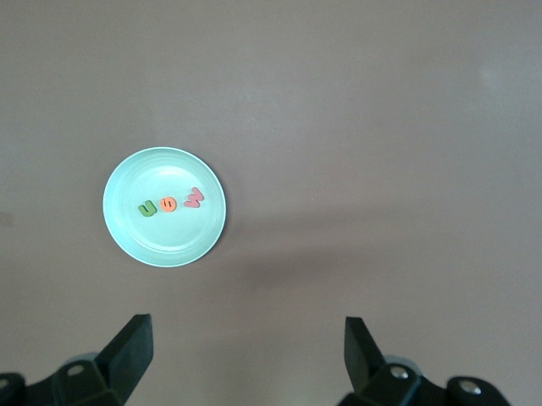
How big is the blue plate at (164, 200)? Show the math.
Real size: about 19.7 cm
Edges: (103, 207), (225, 207)
Size in the image = 225 - 103 = 122 px
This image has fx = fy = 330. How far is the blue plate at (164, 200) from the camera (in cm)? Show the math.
Depth = focal length * real size / size in the image = 330 * 19.7 / 122 = 53.3 cm
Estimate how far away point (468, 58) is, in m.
0.532
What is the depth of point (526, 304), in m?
0.590
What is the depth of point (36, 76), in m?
0.523
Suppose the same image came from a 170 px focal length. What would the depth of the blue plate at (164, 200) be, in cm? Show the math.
Depth = focal length * real size / size in the image = 170 * 19.7 / 122 = 27.5 cm
